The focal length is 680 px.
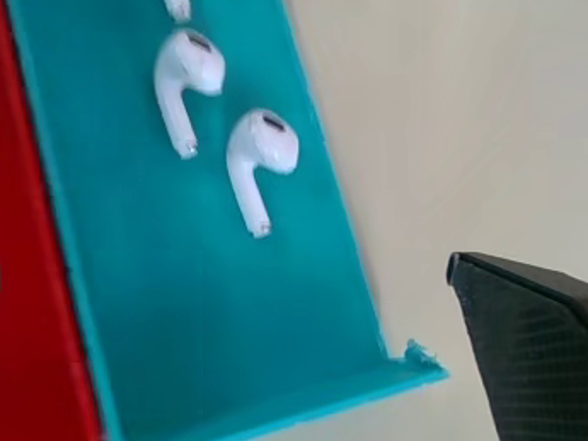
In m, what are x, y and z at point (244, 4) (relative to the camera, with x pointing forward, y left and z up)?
(0.259, 0.020, 0.084)

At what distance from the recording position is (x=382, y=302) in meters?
0.243

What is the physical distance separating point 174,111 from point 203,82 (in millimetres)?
14

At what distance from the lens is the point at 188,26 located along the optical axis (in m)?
0.250

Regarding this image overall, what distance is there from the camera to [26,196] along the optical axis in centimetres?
21.1

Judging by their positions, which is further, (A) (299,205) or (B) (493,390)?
(A) (299,205)

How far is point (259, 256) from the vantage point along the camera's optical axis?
23.7 centimetres

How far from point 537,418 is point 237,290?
155mm

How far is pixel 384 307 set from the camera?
242mm

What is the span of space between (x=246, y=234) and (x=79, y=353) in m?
0.074

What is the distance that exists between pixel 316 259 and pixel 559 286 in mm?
160

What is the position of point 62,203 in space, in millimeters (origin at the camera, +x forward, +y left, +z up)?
(180, 64, 5)

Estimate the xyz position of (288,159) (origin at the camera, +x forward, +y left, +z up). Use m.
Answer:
(0.231, 0.002, 0.021)

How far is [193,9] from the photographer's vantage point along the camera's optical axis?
0.829ft

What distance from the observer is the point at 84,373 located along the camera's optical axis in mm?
189

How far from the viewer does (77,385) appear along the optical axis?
18.9 cm

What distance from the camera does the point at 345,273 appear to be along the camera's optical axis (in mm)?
243

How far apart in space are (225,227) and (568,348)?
16.7 centimetres
